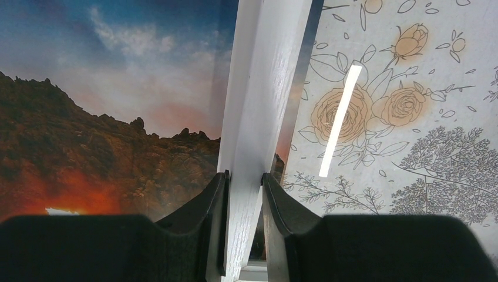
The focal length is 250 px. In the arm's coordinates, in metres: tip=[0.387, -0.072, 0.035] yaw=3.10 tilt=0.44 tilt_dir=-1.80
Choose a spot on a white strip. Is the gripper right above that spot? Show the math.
White strip: at (353, 73)
Going straight down, the gripper lands at: (246, 175)
Error right in the picture ≈ 0.066 m
Error up in the picture ≈ 0.055 m
Picture right, in the arm's axes = (cos(yaw), sin(yaw)) = (cos(3.10), sin(3.10)) = (-0.999, 0.042)
Picture up, in the arm's axes = (-sin(yaw), cos(yaw)) = (-0.042, -0.999)
Move = error right × picture right + error up × picture up = 0.066 × (-0.999, 0.042) + 0.055 × (-0.042, -0.999) = (-0.068, -0.052) m
New position = tip + move = (0.387, -0.072) + (-0.068, -0.052) = (0.319, -0.124) m
Length of the move = √((-0.068)² + (-0.052)²) = 0.086 m
Lined up (within 0.02 m)? 0.086 ≥ 0.02, so no
